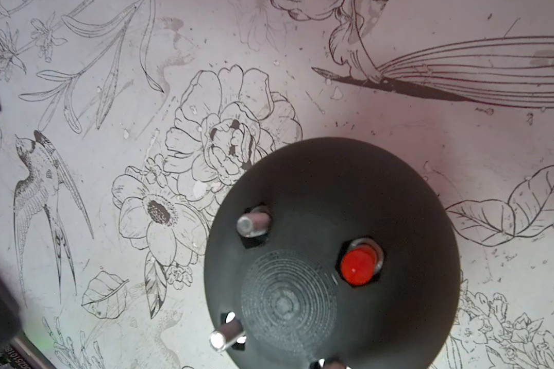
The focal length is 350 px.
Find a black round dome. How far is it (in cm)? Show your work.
Location: (337, 190)
Opposite edges: (207, 246), (457, 298)
Size in pixels = √((457 − 207)² + (298 − 246)²) = 255 px
Real size ≈ 9.9 cm
Depth = focal length × real size ÷ size in pixels = 350 × 9.9 ÷ 255 = 13.6 cm
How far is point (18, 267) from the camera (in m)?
0.34
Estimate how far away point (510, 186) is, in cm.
19.7
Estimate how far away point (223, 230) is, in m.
0.14
